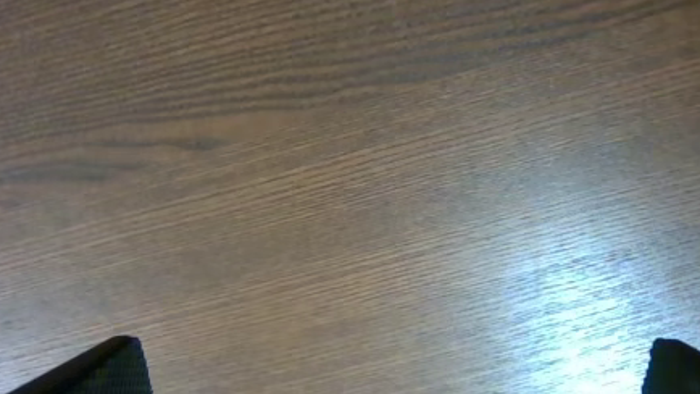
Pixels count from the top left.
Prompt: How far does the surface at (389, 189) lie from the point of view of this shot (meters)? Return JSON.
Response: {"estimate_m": 0.239}

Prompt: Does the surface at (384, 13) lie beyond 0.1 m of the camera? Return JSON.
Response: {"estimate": true}

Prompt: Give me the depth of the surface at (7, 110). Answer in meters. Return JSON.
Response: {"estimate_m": 0.238}

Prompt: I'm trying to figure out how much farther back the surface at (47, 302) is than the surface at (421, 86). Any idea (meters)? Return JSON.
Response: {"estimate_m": 0.044}

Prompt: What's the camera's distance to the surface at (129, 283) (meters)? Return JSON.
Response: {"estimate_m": 0.261}

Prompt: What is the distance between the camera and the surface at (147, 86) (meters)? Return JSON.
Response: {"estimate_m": 0.230}

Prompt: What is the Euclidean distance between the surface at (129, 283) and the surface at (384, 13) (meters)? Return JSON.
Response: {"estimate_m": 0.174}

